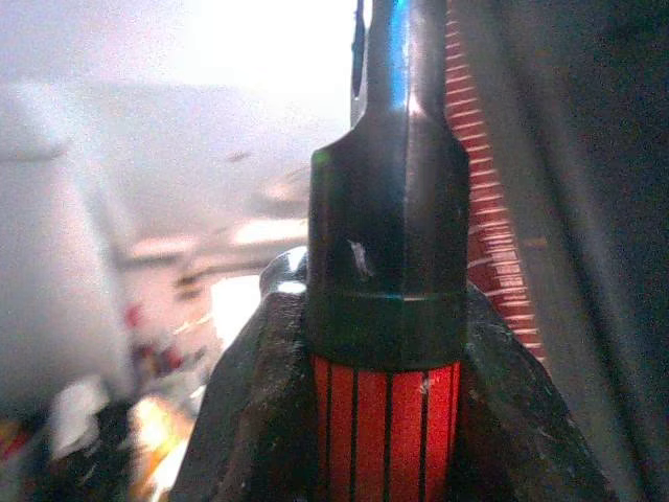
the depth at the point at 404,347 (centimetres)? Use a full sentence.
The point at 404,347 sits 6.0 cm from the camera.
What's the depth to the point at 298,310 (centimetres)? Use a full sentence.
The camera is separated from the point at 298,310 by 6.8 cm.
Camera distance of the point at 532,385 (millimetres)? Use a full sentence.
The point at 532,385 appears at a camera distance of 57 mm.
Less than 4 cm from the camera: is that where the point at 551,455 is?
No
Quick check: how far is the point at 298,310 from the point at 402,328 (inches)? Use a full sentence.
The distance of the point at 298,310 from the point at 402,328 is about 0.7 in.
